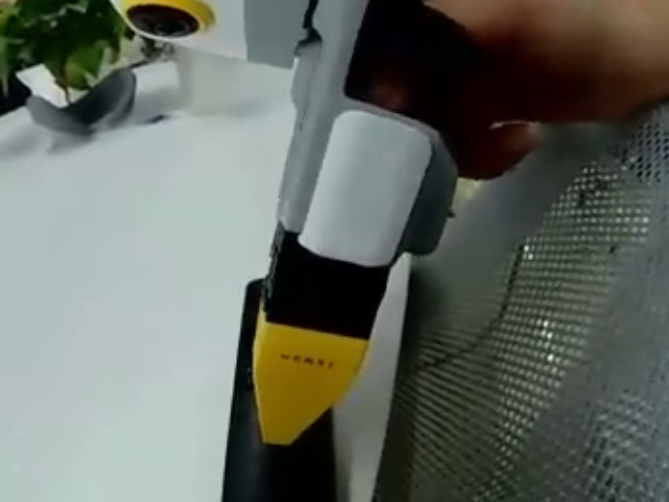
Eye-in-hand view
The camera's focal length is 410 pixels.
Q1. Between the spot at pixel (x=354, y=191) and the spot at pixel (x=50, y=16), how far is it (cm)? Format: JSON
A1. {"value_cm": 64.4}

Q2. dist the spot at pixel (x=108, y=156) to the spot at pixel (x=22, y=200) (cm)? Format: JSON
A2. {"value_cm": 11.9}

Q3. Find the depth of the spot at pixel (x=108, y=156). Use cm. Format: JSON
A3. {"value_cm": 41.2}

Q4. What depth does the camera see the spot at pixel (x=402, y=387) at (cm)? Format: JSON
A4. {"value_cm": 19.3}

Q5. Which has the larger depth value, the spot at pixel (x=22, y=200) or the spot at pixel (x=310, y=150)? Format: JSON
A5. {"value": "spot at pixel (x=22, y=200)"}

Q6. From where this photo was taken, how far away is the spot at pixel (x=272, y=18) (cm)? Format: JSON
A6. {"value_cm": 10.5}

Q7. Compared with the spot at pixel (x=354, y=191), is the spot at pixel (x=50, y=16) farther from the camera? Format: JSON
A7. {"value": true}

